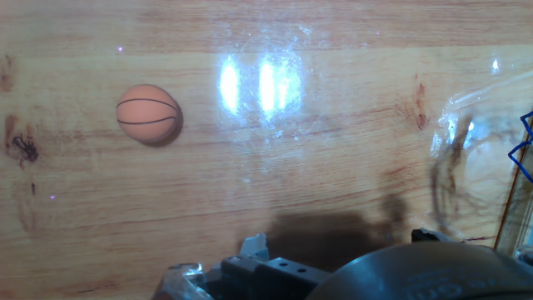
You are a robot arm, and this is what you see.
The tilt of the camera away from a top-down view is 2°.
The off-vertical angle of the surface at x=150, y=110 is 69°.
